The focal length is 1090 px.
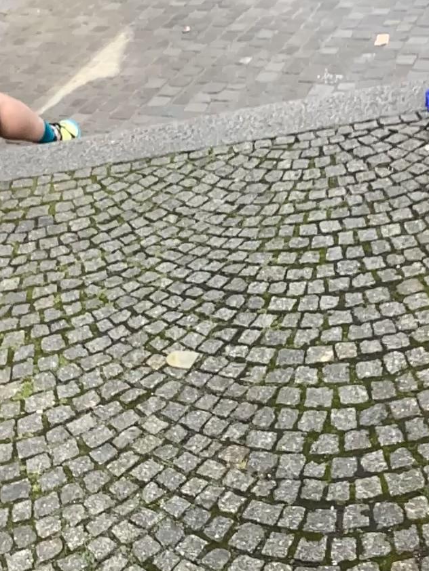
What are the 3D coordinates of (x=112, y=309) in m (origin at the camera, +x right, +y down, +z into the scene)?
(-0.26, 0.06, 2.80)

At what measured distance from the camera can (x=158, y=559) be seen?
205 cm

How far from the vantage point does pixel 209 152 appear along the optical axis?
351 cm

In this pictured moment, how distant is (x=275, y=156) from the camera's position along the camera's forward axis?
3384 millimetres

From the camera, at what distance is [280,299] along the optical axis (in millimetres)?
2701

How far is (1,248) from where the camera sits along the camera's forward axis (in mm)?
3206

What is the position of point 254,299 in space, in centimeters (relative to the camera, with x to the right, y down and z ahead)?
(10, 3, 272)

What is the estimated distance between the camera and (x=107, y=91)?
487 cm

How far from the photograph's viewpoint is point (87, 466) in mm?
2306

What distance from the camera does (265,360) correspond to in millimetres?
2502

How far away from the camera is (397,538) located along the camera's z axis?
1.98m
